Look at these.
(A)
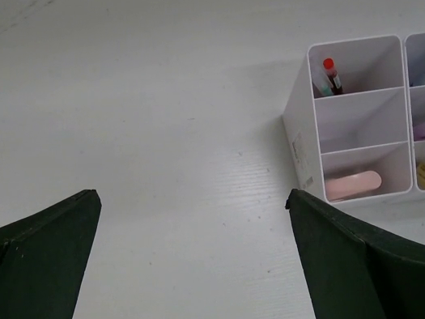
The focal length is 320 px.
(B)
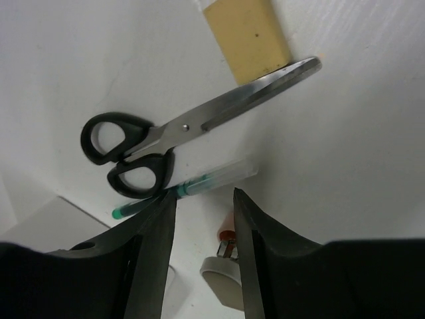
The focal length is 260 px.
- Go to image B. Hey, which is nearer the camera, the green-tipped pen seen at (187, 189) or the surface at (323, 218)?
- the surface at (323, 218)
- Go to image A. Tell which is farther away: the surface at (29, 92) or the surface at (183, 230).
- the surface at (29, 92)
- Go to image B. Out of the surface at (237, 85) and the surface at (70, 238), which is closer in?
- the surface at (237, 85)
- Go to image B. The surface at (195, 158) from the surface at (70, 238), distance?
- 15.4 centimetres
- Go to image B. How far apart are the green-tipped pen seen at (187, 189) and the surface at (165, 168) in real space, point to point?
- 2.0 centimetres
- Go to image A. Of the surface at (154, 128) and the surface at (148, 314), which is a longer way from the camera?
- the surface at (154, 128)
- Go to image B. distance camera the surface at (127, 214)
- 21.4 centimetres
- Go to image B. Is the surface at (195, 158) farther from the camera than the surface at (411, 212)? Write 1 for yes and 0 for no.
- 1
